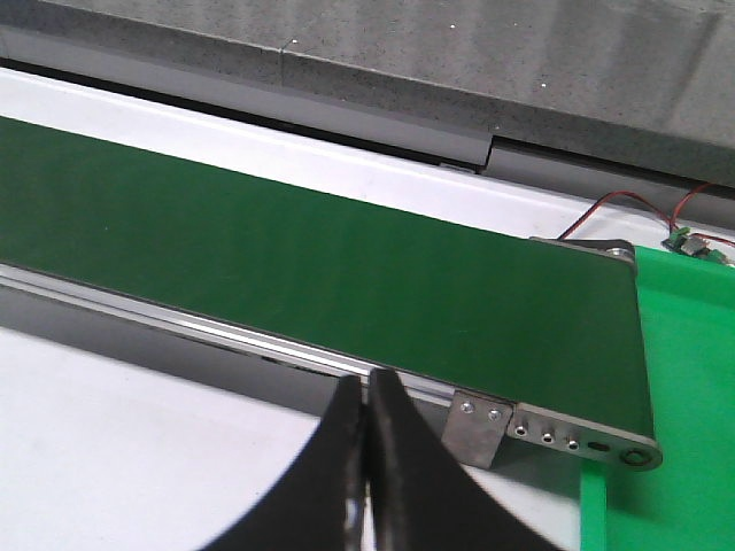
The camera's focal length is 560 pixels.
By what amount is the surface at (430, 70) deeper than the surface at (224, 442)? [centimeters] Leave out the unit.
20.6
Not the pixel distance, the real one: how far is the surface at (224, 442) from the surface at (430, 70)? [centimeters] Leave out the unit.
40.0
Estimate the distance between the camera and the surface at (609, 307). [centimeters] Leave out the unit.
37.7
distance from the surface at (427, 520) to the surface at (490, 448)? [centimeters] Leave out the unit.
30.0
